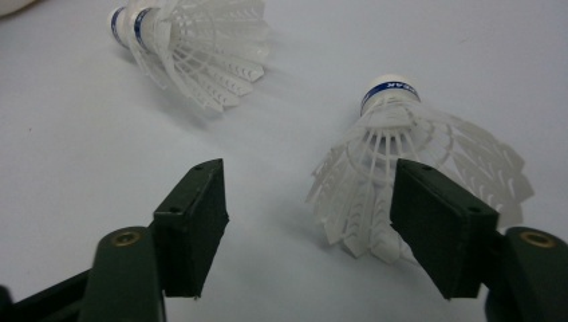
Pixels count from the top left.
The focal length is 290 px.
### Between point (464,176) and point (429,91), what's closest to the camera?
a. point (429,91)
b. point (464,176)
b.

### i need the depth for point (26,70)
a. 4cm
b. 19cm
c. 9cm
b.

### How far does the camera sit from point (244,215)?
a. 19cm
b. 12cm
b.

